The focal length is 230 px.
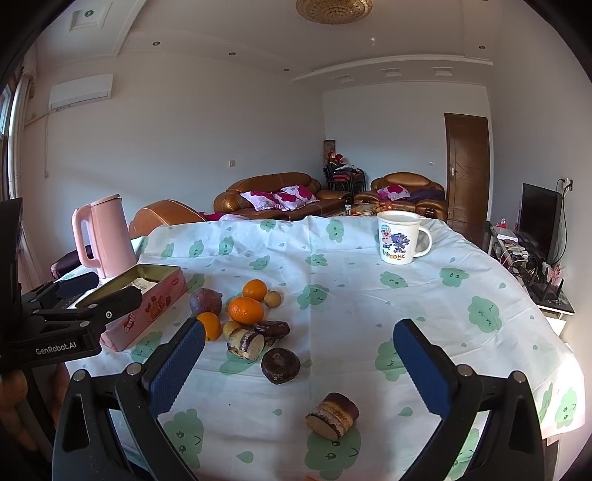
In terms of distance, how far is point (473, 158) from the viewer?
9.866 feet

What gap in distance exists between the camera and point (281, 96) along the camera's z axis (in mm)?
3389

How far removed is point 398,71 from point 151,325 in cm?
463.2

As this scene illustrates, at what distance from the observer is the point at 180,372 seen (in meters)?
0.075

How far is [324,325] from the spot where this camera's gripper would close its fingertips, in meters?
0.173

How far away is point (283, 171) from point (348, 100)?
7.458 ft

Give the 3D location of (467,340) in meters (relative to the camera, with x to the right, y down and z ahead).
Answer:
(0.215, 0.110, 0.216)

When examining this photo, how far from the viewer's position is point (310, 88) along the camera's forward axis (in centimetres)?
389.5

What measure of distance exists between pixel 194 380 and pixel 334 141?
16.921 feet

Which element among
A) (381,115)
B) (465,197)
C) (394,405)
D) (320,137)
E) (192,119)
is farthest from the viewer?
(320,137)

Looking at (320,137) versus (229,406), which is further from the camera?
(320,137)

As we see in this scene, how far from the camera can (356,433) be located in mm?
145

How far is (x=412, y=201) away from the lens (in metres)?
3.212

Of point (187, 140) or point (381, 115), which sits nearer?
point (187, 140)

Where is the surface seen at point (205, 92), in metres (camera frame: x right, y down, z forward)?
(-1.271, -2.226, 2.329)

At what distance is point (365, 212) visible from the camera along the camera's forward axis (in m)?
2.270

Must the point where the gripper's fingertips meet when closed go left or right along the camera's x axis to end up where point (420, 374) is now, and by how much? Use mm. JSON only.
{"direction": "right", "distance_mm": 48}

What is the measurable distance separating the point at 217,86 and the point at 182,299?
3372 mm

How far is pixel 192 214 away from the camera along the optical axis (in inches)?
56.97

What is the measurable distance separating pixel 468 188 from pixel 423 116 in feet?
5.293

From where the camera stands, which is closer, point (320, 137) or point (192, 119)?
point (192, 119)

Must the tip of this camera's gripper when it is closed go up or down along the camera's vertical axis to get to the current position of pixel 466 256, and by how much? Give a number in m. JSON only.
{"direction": "up", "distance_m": 0.034}

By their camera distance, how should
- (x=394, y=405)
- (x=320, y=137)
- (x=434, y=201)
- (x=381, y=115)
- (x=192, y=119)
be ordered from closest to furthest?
(x=394, y=405) → (x=192, y=119) → (x=434, y=201) → (x=381, y=115) → (x=320, y=137)

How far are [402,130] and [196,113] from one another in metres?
3.628

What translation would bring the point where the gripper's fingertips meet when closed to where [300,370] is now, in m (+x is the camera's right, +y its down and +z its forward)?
(0.001, 0.087, 0.093)

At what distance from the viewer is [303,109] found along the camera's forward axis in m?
3.907

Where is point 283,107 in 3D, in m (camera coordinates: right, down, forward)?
(-0.281, -2.662, 3.490)
